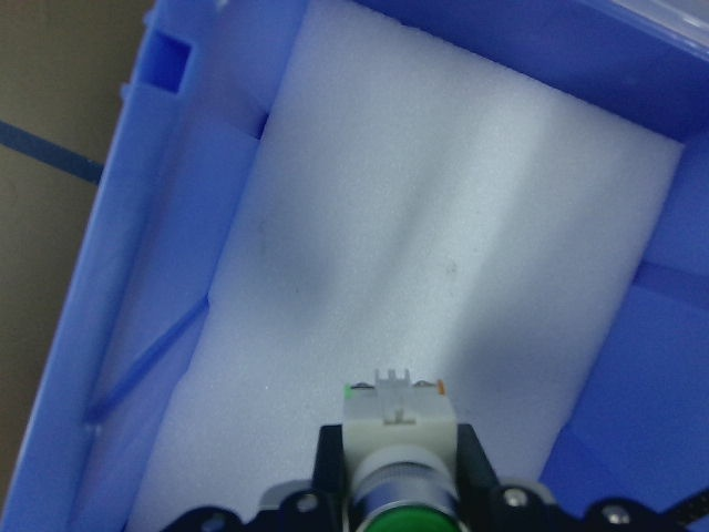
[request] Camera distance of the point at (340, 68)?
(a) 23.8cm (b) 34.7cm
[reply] a
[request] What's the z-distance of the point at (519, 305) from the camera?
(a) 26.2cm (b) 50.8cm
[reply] a
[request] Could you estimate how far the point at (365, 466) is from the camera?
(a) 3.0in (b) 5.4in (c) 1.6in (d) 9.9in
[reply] b
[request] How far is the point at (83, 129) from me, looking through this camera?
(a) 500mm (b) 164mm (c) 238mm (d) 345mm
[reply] c
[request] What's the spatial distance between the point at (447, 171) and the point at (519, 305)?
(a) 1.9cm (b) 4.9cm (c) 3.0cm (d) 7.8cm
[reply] d
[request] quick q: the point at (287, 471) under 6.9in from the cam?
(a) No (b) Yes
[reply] a
